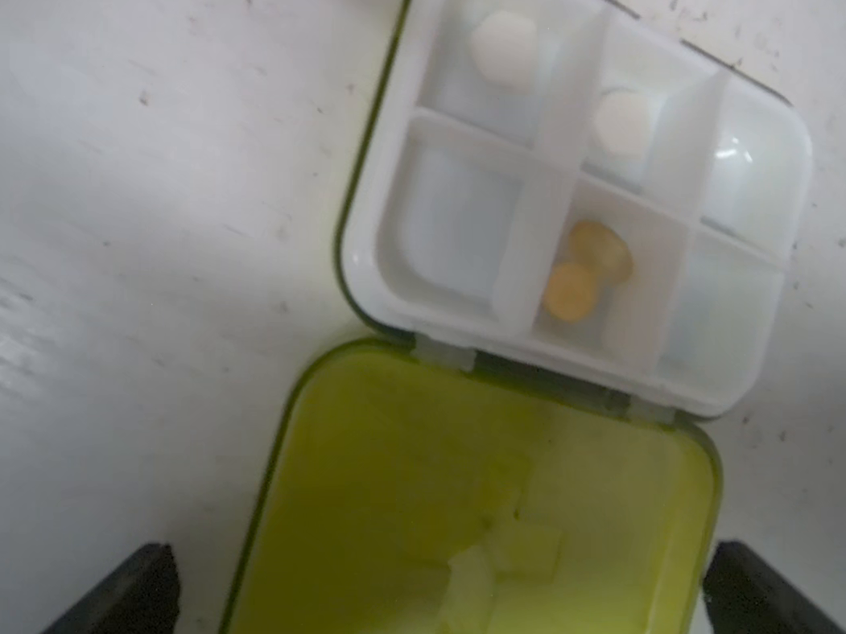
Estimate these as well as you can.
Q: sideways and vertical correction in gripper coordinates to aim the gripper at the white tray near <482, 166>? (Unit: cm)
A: 0.7 cm right; 5.6 cm up
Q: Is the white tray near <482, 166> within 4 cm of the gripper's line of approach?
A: no
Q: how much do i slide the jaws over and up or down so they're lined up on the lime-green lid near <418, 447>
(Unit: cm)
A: 0.6 cm left; 0.7 cm up
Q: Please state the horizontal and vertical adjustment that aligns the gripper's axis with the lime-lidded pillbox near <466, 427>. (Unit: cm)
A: 0.4 cm right; 0.9 cm up
